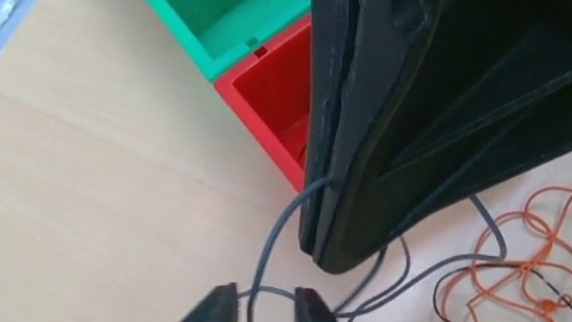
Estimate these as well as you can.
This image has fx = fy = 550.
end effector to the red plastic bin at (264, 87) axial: 215 millimetres
